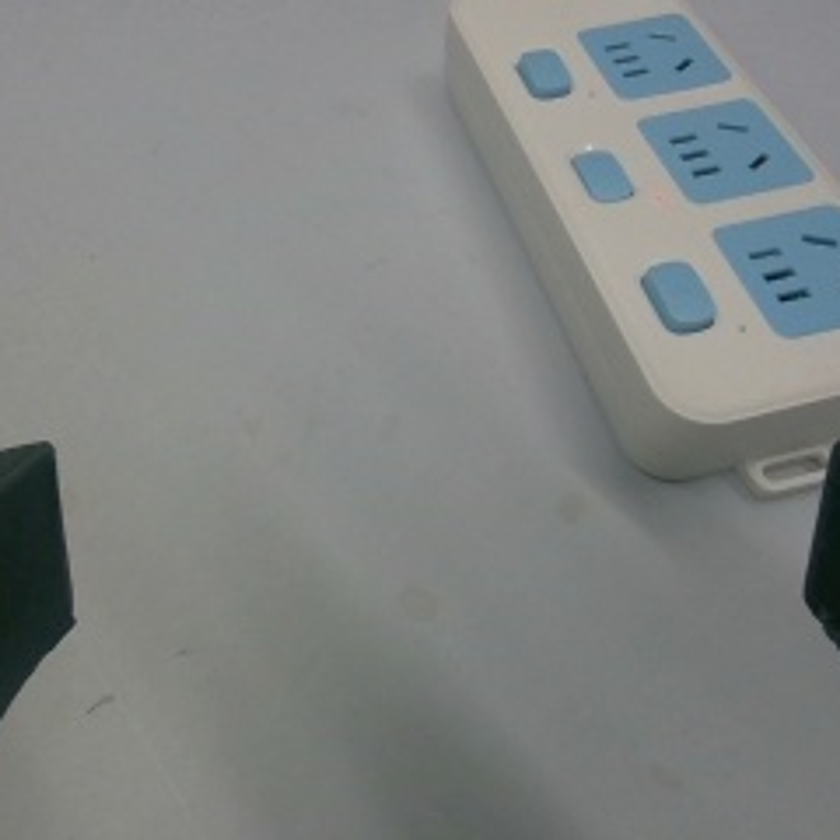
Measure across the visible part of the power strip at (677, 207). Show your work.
Real size: about 8.0 cm
Edge pixels: (553, 310), (785, 119)
Size in pixels = sqrt((785 - 553)^2 + (310 - 119)^2) = 301 px
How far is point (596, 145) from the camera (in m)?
0.199
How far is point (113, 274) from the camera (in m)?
0.221
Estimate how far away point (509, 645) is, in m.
0.162
